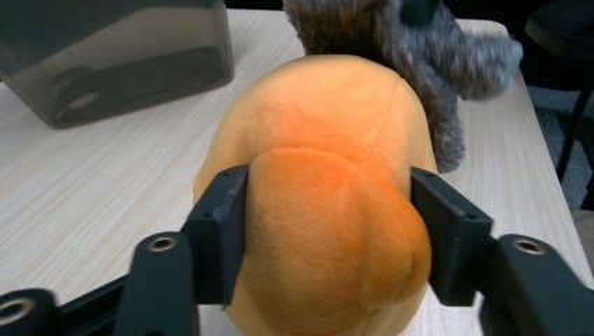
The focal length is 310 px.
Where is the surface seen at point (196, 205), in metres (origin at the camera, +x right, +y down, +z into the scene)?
(-0.023, 0.009, 0.071)

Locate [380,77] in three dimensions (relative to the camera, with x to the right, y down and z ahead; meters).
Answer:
(0.031, -0.034, 0.114)

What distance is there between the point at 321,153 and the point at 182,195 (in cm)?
17.4

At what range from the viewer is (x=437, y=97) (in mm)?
130

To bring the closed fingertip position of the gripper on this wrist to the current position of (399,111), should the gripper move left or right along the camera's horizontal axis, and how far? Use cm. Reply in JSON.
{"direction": "right", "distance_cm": 2.4}

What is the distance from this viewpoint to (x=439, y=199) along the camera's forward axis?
0.253 feet

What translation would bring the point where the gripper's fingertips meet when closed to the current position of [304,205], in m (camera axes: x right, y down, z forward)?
(-0.008, 0.002, -0.035)

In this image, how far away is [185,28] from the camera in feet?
0.918

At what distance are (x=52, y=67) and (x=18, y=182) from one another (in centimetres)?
10.1

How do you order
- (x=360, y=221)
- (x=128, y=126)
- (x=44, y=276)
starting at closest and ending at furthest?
(x=360, y=221) → (x=44, y=276) → (x=128, y=126)

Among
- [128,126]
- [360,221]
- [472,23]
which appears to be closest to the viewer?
[360,221]

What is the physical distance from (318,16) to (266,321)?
11.5cm

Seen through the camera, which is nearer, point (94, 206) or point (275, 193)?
point (275, 193)

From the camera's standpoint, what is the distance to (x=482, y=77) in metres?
0.126

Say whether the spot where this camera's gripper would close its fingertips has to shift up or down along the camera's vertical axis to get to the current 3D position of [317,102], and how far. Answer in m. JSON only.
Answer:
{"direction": "up", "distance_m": 0.027}

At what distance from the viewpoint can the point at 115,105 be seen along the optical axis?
0.986 feet

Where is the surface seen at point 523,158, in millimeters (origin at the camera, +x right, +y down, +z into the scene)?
(173, -7, 230)

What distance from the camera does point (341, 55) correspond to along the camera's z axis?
125mm

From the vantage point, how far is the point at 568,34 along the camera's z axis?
26.5 cm

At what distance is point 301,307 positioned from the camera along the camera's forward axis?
0.254 ft

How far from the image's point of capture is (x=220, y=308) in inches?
6.62

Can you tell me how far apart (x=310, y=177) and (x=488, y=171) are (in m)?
0.199

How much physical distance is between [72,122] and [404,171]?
33.0cm

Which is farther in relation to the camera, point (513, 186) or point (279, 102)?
point (513, 186)

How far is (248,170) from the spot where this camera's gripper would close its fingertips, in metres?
0.034

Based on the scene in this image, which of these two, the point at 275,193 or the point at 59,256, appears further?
the point at 59,256
